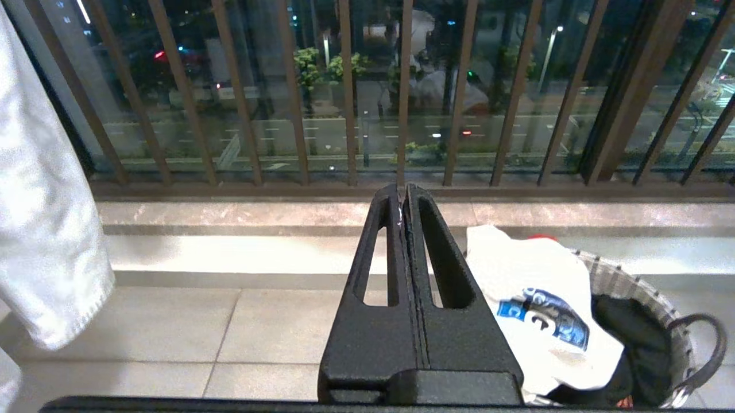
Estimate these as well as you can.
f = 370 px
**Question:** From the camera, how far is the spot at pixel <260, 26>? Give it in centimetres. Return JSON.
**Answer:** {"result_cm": 78}

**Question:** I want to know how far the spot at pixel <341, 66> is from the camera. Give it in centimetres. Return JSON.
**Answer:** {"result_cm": 83}

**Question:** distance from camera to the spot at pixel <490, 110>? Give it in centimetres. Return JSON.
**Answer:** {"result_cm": 90}

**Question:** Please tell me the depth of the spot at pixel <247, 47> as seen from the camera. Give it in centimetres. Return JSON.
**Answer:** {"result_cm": 81}

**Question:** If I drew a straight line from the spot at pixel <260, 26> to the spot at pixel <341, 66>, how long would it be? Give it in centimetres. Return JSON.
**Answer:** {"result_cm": 18}

